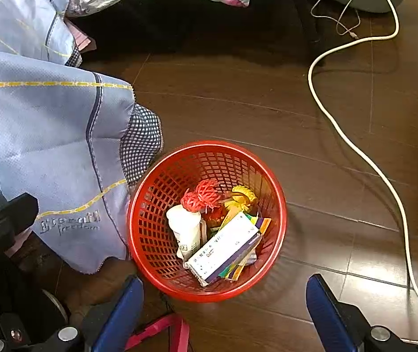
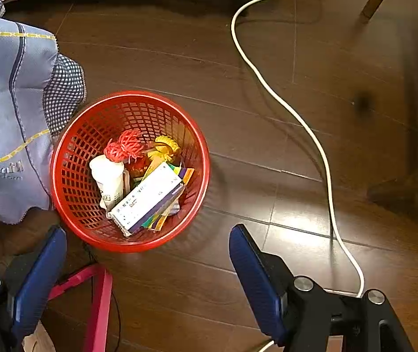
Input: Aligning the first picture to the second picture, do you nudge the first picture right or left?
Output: Left.
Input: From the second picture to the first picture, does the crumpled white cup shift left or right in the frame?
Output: Right.
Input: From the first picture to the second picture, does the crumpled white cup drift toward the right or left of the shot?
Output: Left.
